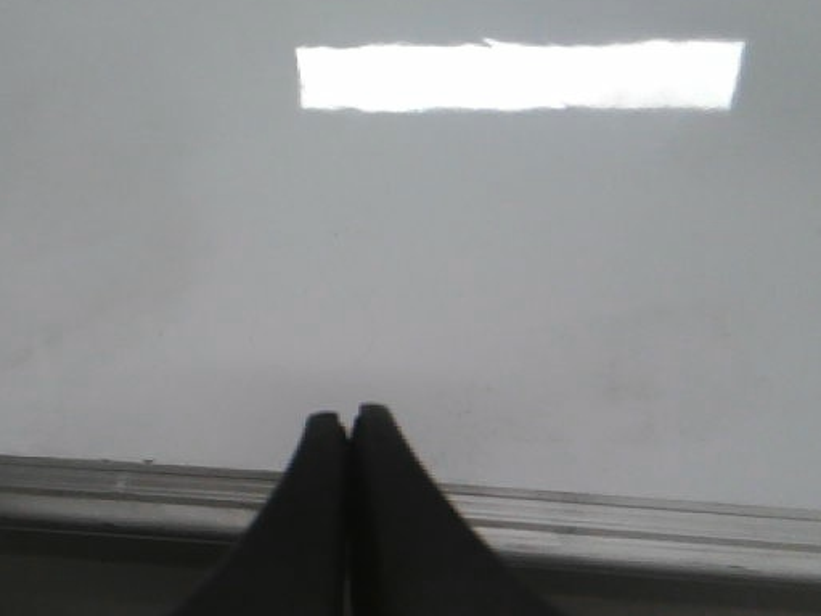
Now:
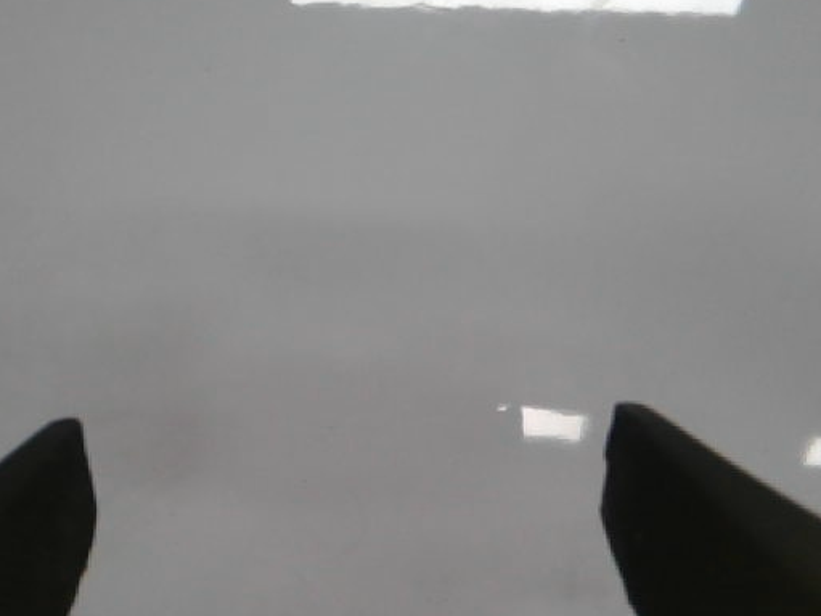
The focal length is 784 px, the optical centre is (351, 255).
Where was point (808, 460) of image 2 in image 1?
out of view
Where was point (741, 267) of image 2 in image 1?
[774, 47]
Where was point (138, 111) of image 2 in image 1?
out of view
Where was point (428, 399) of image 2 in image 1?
[442, 199]
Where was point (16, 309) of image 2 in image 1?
[1, 131]
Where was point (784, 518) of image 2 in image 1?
on the gripper
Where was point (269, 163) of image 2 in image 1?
out of view
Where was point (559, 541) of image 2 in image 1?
[598, 340]
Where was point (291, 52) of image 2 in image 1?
out of view
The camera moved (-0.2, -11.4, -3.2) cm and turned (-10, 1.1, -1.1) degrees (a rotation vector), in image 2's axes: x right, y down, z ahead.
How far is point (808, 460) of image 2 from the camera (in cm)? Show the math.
Match in image 1: out of view, so can't triangulate
Depth by eye: about 27.2 cm
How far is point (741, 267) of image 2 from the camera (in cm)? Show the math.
Match in image 1: (774, 47)
Lens distortion: small
Without the rotation = (774, 47) rotated by (10, -1.1, 1.1) degrees = (786, -96)
Shift in y = -96 - 267 = -363 px
Pixels from centre = -96 - 255 = -351 px
Depth = (focal length * move down - pixels from centre * move ahead) / shift = (784 * (-11.4) - (-351) * (-3.2)) / (-363) = (-8937.6 - 1123.2) / (-363) = -10060.8 / (-363) = 27.7 cm
